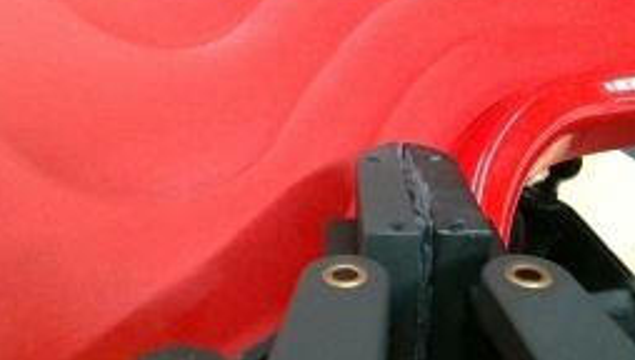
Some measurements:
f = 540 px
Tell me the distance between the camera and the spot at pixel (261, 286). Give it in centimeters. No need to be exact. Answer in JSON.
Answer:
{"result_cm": 10}
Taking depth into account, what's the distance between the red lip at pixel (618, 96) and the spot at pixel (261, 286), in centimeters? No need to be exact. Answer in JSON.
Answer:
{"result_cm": 10}
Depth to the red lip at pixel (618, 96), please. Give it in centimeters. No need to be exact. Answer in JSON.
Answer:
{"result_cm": 13}
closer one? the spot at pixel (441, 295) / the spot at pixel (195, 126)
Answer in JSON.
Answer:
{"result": "spot at pixel (441, 295)"}
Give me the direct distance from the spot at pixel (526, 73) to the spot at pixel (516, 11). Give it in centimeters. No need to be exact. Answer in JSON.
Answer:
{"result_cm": 2}
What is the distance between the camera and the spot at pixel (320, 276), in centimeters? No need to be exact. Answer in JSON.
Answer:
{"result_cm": 7}
